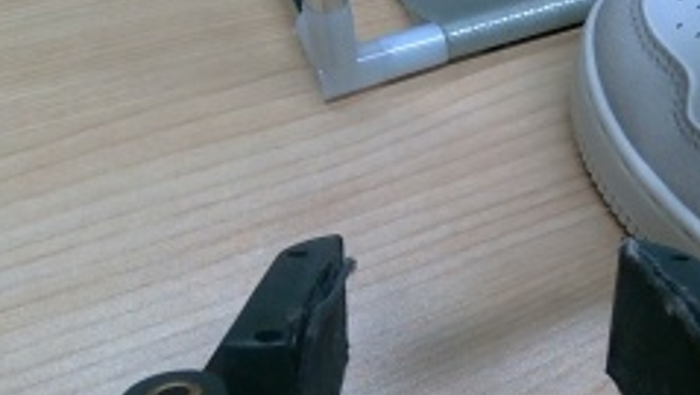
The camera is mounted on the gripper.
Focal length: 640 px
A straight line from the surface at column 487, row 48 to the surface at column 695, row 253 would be 89 millimeters long.
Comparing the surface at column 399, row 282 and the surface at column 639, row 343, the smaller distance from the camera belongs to the surface at column 639, row 343.
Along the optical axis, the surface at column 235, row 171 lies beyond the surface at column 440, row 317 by 31 millimeters.
